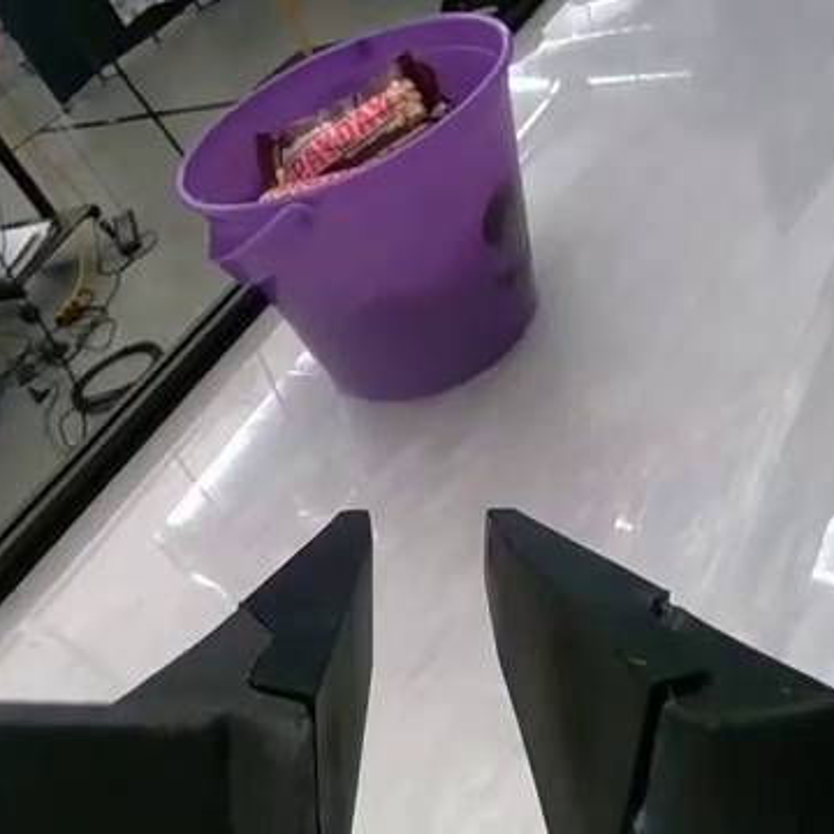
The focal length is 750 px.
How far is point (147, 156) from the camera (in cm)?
364.2
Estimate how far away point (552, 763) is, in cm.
8.0
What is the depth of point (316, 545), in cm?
9.2
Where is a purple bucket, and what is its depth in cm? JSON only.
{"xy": [385, 221], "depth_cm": 26.5}
